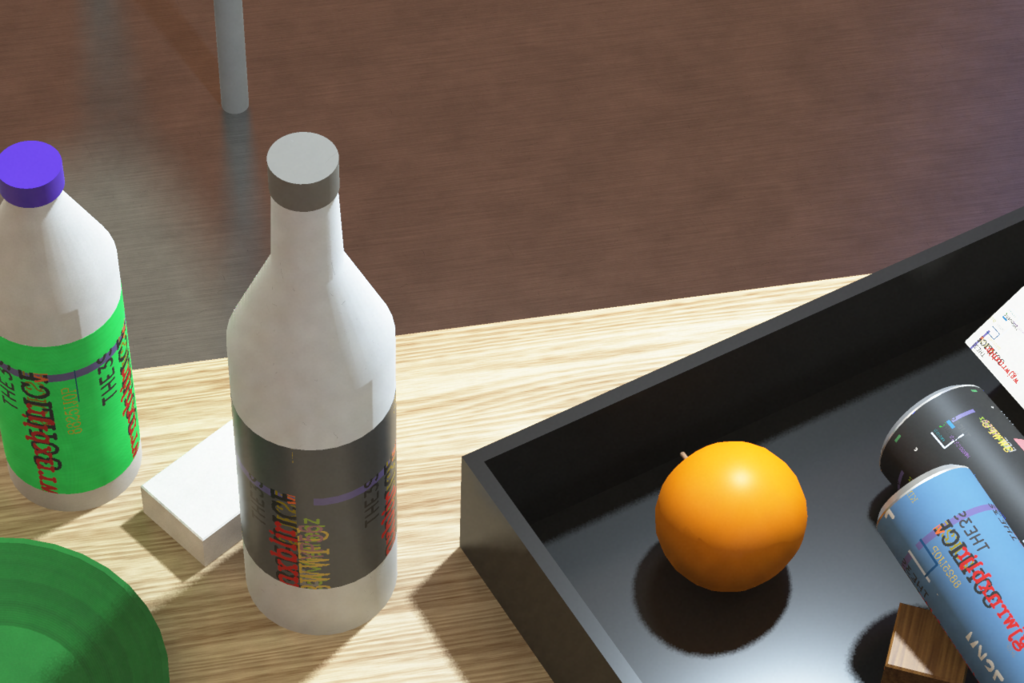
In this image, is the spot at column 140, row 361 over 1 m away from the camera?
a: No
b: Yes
b: Yes

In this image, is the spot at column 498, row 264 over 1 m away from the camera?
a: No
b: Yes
b: Yes

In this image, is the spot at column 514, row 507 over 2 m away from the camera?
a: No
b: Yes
a: No

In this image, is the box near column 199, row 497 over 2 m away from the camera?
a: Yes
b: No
b: No

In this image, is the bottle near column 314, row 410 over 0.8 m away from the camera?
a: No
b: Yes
b: Yes

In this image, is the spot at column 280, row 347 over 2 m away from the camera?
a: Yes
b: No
b: No

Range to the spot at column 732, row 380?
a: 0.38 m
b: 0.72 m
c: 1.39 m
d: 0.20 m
c: 1.39 m

